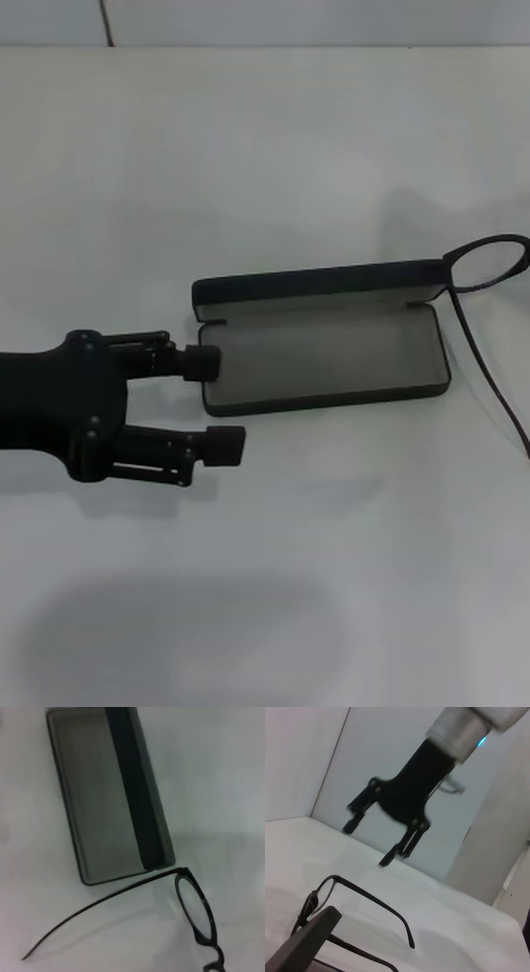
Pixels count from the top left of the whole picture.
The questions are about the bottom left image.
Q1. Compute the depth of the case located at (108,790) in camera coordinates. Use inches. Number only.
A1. 12.6

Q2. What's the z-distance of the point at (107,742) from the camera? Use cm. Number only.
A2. 32.8

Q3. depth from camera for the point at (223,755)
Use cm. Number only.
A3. 36.0

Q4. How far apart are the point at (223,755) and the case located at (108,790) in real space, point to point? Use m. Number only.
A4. 0.136

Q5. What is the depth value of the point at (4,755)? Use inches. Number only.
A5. 12.1

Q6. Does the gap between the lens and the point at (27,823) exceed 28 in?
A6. Nope

